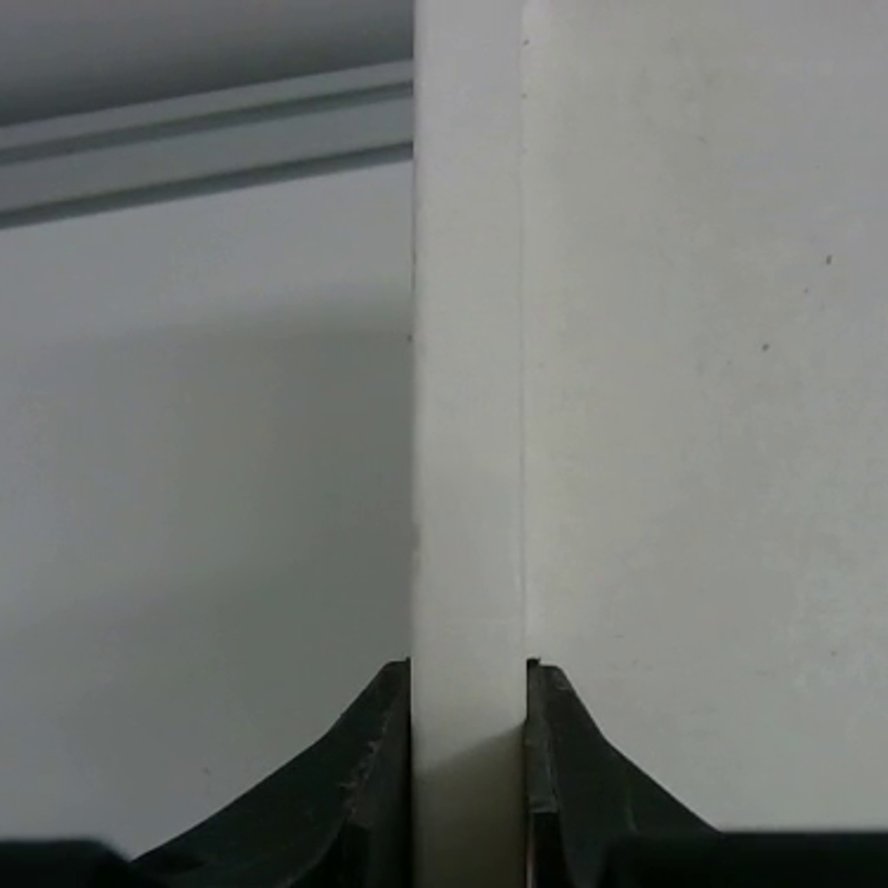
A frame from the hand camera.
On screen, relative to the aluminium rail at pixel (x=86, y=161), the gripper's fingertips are lower.
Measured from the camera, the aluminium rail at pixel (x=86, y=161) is 40.8 cm away.
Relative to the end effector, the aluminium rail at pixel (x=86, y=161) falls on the left.
